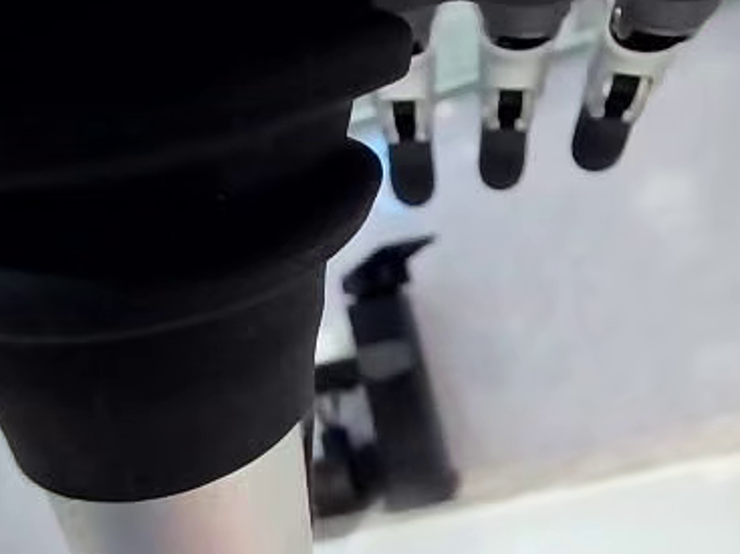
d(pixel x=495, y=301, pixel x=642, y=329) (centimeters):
12.6
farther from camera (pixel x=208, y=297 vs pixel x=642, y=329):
pixel x=642, y=329
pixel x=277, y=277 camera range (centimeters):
6.9
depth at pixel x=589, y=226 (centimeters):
49.9
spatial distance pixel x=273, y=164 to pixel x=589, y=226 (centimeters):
47.9
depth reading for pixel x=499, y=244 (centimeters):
52.5
